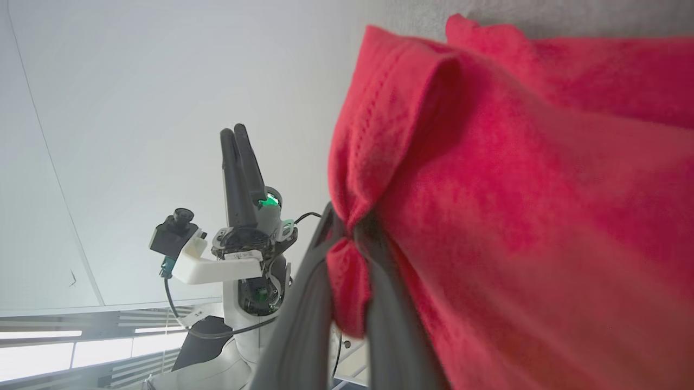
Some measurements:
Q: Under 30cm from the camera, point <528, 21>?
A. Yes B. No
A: A
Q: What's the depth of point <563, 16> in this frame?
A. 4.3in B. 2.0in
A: A
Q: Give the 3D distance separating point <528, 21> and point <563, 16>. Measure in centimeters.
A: 1.9cm
